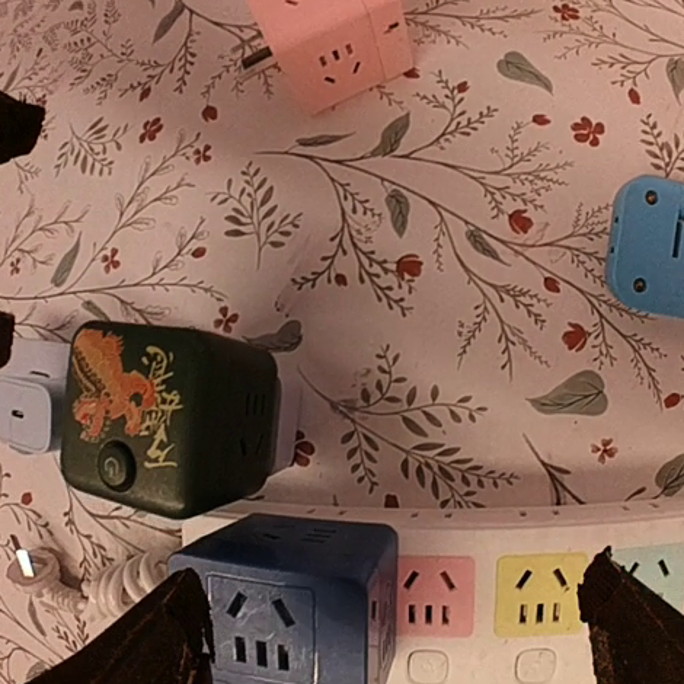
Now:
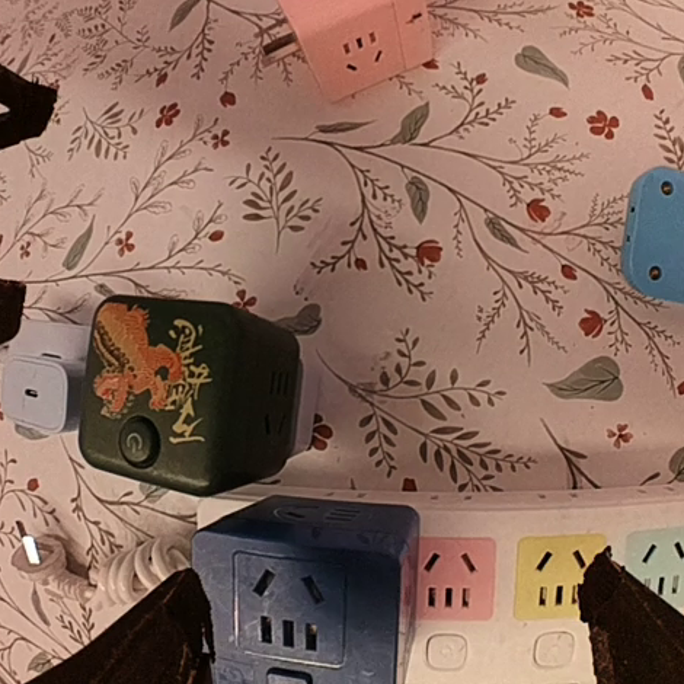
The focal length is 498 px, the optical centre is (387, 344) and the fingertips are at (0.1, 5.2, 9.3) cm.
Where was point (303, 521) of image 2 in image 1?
[278, 543]
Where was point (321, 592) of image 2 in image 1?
[291, 614]
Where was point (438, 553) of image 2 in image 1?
[417, 571]
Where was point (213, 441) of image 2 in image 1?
[185, 467]
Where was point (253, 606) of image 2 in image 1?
[227, 626]
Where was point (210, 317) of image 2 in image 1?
[180, 344]
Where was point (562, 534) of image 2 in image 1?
[542, 553]
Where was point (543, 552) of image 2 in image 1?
[523, 570]
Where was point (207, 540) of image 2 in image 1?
[181, 563]
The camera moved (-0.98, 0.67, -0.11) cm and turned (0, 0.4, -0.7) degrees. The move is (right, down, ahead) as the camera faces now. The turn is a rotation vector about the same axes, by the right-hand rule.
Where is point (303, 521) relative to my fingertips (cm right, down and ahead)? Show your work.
Same point in image 1: (278, 543)
Lens distortion: too large to triangulate
Estimated depth ~ 13.9 cm
Right of the camera ~ -2.5 cm
Down from the camera ~ 5.2 cm
From the fingertips = (right, down, depth) - fingertips = (-2.5, 5.2, 13.9) - (0.1, 5.2, 9.3) = (-2.6, 0.0, 4.6) cm
Between the fingers? no
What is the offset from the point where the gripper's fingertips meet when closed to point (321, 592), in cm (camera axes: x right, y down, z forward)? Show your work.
Same point in image 1: (291, 614)
Lens distortion: too large to triangulate
Estimated depth ~ 11.6 cm
Right of the camera ~ -1.7 cm
Down from the camera ~ 6.4 cm
From the fingertips = (right, down, depth) - fingertips = (-1.7, 6.4, 11.6) - (0.1, 5.2, 9.3) = (-1.8, 1.2, 2.3) cm
Between the fingers? no
